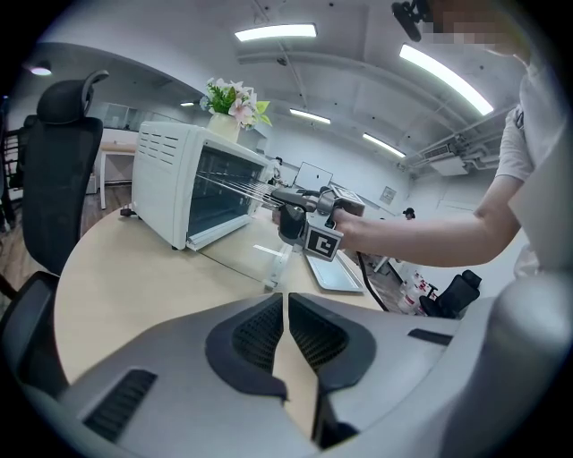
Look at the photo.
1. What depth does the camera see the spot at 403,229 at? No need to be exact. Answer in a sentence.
The spot at 403,229 sits about 18 cm away.
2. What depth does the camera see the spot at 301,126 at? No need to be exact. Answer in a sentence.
The spot at 301,126 sits about 423 cm away.
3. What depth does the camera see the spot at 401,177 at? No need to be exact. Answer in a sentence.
The spot at 401,177 sits about 367 cm away.
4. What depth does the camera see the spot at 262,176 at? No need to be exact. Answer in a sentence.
The spot at 262,176 sits about 51 cm away.
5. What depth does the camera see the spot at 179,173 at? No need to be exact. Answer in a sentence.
The spot at 179,173 sits about 19 cm away.
